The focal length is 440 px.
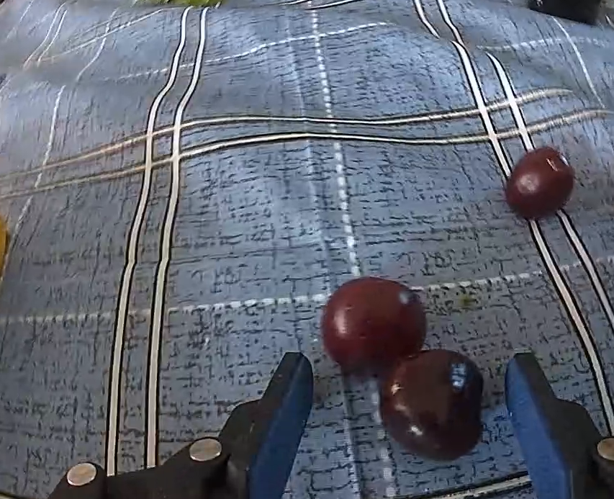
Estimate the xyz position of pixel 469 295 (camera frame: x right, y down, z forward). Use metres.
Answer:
(0.053, 0.015, 0.138)

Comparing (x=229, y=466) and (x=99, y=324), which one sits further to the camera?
(x=99, y=324)

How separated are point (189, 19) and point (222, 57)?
6.2 centimetres

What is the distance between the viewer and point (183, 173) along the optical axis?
18.2cm

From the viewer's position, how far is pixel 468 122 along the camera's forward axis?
18.6 centimetres

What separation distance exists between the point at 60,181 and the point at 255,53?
12.3cm

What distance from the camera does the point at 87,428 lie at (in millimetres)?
124

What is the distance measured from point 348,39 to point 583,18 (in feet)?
0.611

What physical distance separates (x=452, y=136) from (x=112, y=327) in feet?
0.520

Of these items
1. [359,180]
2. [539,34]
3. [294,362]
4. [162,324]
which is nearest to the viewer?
[294,362]

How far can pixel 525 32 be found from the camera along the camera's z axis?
8.74 inches

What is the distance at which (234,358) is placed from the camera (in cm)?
13.5

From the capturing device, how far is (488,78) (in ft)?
0.621

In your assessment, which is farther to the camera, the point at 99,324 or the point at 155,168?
the point at 155,168

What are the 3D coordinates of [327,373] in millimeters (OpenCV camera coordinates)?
(5, 37, 129)

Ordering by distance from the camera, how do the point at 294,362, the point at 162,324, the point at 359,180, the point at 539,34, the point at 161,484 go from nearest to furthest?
the point at 161,484 < the point at 294,362 < the point at 162,324 < the point at 359,180 < the point at 539,34

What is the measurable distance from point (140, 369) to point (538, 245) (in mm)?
146

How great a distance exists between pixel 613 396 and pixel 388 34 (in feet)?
0.662

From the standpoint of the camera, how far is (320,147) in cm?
18.1

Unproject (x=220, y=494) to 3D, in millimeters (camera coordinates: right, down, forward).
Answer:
(-18, 44, 71)

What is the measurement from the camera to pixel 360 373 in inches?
4.71

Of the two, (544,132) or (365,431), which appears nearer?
(365,431)

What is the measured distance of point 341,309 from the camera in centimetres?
11.8
